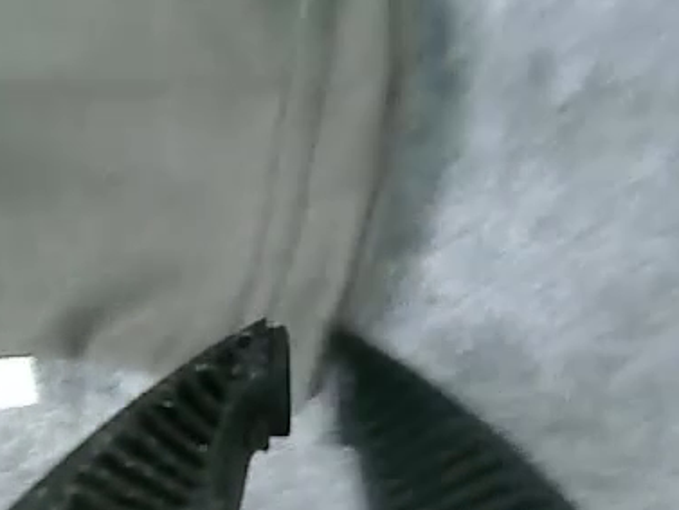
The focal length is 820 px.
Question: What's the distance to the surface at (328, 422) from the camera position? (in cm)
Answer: 20.0

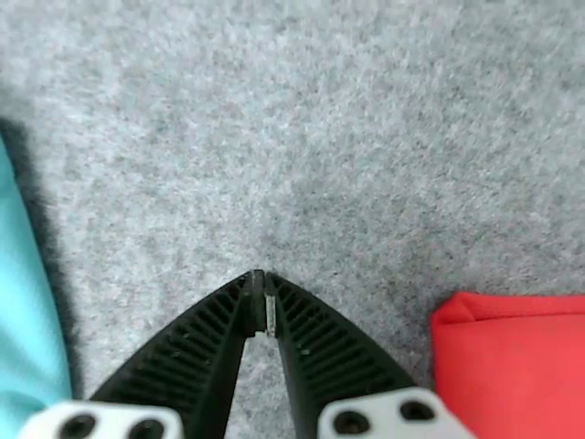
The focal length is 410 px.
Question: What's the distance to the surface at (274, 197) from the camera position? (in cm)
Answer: 12.5

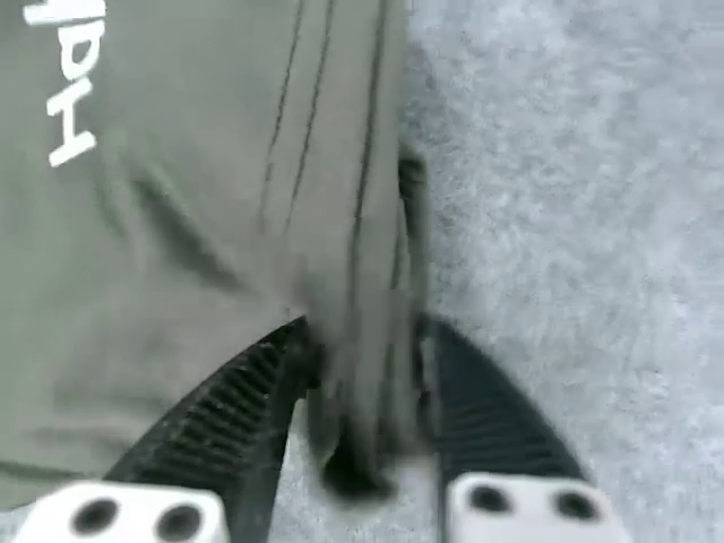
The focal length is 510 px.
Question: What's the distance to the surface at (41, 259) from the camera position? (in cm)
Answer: 16.1

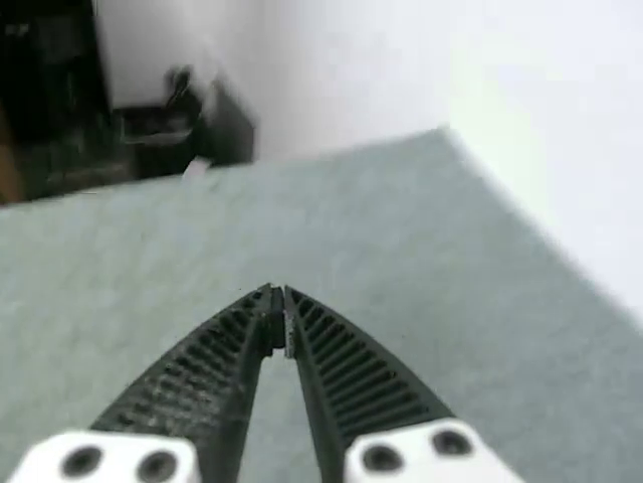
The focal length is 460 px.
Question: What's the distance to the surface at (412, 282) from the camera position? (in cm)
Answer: 38.3

